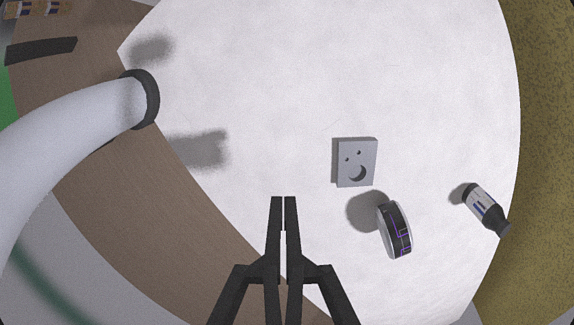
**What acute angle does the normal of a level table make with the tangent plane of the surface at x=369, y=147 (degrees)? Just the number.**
90

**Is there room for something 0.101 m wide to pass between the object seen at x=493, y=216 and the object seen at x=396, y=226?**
yes

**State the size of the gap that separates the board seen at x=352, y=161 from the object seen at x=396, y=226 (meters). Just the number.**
0.032

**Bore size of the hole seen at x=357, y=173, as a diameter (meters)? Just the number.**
0.025

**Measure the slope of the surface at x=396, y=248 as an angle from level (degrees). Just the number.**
14

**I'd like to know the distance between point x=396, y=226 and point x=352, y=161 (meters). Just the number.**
0.102

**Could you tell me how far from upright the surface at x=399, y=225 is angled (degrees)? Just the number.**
36

